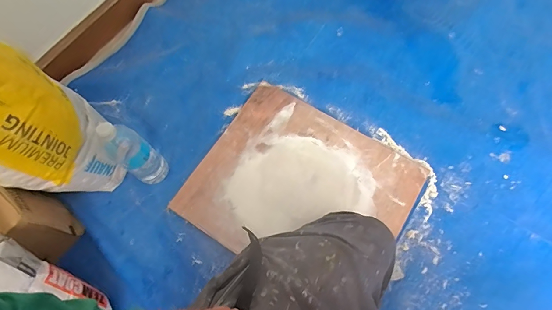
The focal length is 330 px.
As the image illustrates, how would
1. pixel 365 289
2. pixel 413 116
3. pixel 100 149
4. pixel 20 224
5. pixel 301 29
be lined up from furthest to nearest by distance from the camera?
pixel 301 29, pixel 413 116, pixel 100 149, pixel 20 224, pixel 365 289

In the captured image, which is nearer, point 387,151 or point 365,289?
point 365,289

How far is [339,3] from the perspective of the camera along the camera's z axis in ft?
3.332

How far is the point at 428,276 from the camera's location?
75.6 centimetres

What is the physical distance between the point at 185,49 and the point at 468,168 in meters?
0.850

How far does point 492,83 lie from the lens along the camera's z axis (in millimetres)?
914

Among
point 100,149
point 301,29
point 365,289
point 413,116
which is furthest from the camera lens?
point 301,29

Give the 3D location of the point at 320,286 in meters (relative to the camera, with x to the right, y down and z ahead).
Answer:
(0.070, 0.207, 0.519)

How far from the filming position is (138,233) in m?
0.815

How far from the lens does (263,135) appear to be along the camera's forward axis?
0.869 m

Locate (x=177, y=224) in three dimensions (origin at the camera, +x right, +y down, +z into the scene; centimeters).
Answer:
(-24.7, 17.4, 82.2)

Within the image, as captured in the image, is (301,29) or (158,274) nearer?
(158,274)

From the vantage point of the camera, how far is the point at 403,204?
0.795 metres

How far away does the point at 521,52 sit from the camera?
94.9 centimetres

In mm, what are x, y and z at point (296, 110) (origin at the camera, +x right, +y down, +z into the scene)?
(55, -119, 888)

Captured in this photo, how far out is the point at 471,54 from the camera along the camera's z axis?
3.073 feet

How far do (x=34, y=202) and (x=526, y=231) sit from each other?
1137 mm

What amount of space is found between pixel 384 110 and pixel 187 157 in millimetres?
541

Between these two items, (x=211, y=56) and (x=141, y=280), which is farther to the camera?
(x=211, y=56)

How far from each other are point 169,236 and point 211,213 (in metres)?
0.116

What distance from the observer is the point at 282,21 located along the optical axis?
38.87 inches

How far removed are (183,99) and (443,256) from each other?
2.536 ft

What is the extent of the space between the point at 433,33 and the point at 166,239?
93.0 centimetres
